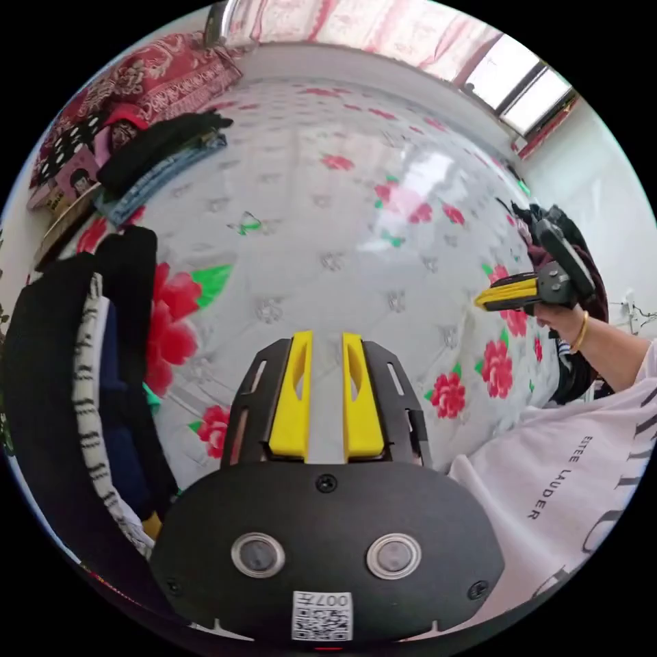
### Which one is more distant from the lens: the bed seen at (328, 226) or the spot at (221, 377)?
bed seen at (328, 226)

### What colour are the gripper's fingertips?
The gripper's fingertips are yellow.

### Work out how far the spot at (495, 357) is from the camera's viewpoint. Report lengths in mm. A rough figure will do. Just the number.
280

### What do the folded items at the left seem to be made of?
They seem to be made of fabric.

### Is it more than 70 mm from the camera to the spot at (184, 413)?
yep

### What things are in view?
Two grippers, piles of clothes, a floral-covered surface, a person's arm, a curtain and a window.

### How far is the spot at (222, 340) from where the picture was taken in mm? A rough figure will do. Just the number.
201

